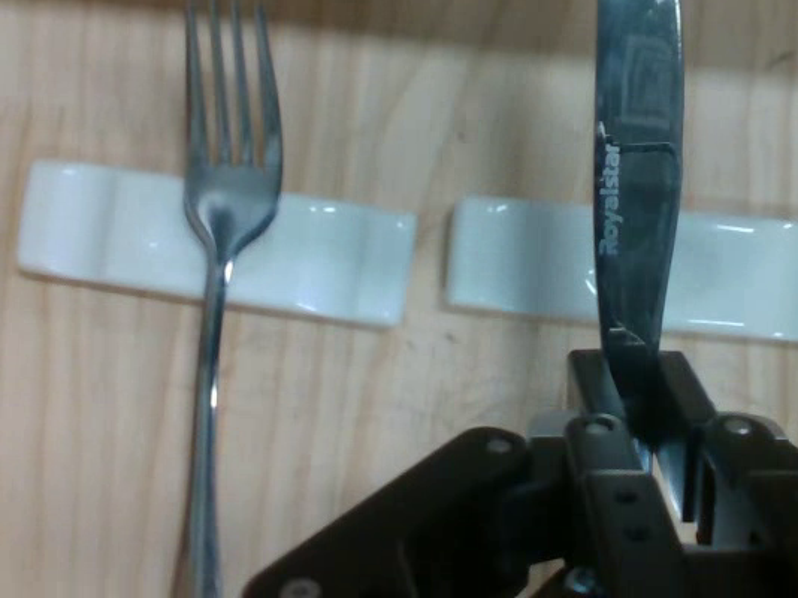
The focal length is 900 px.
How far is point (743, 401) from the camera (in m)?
0.27
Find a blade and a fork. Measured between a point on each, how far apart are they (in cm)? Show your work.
Blade: at (638, 85), depth ≈ 17.4 cm
Fork: at (230, 198), depth ≈ 26.4 cm
Difference across the image ≈ 10.5 cm
Depth difference = 26.4 − 17.4 = 9.0 cm
Distance = √(difference across the image² + depth difference²) = √(10.5² + 9.0²) = 13.8 cm
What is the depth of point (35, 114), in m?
0.28
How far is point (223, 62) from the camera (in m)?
0.28
